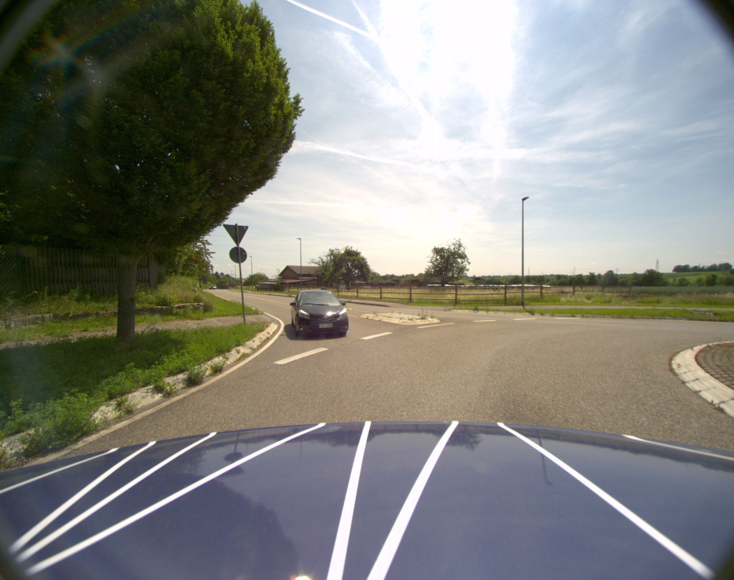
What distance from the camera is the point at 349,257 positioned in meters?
45.5

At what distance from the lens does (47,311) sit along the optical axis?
360 inches

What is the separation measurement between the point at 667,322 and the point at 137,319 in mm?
26107

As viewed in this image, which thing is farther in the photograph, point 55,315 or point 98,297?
point 98,297

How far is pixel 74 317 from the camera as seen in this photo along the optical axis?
9563mm

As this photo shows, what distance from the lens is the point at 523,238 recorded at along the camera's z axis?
1961cm

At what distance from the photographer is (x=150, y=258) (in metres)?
6.18

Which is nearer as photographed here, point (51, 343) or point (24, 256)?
point (51, 343)

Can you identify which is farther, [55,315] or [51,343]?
[55,315]

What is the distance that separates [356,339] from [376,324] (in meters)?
3.45

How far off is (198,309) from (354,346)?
33.2ft

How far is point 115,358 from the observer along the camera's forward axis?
5.16 metres

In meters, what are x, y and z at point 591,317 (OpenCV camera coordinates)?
(12.81, 1.43, 14.81)

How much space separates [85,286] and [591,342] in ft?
65.7

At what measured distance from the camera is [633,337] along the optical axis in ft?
30.6

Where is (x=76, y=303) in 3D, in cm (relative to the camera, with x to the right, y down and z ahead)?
(-1161, 41, 1023)

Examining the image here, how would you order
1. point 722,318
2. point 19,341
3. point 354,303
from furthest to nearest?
point 354,303 > point 722,318 > point 19,341

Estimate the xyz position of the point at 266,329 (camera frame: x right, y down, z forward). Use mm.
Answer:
(-3585, 1279, 9106)

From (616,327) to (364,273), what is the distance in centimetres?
3570

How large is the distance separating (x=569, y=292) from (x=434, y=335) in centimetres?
2075

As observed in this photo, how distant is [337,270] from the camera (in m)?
45.7

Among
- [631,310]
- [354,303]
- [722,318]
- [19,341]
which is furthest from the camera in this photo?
[354,303]

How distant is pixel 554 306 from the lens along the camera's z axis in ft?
64.6
